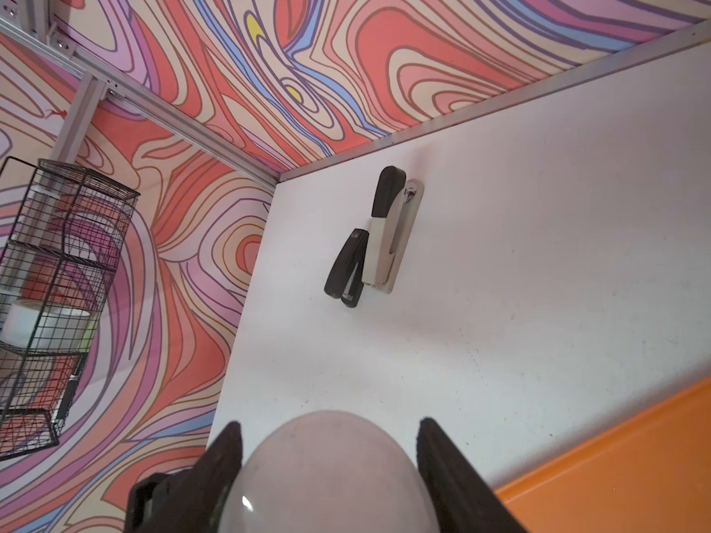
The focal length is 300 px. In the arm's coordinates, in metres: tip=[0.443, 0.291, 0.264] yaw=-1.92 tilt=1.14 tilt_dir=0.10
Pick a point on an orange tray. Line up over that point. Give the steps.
Orange tray: at (659, 437)
Where the gripper would land: (534, 440)
Error right in the image: about 0.077 m
Error up in the image: about 0.001 m
Image right, in the arm's axes = (cos(yaw), sin(yaw)) = (cos(-1.92), sin(-1.92)) = (-0.342, -0.940)
Image up, in the arm's axes = (-sin(yaw), cos(yaw)) = (0.940, -0.342)
Move = error right * image right + error up * image up = 0.077 * (-0.342, -0.940) + 0.001 * (0.940, -0.342) = (-0.025, -0.073) m
Goal = tip + move = (0.443, 0.291) + (-0.025, -0.073) = (0.418, 0.218) m
Distance to move = sqrt((-0.025)^2 + (-0.073)^2) = 0.077 m
Already lined up (within 0.02 m)? 0.077 >= 0.02, so no
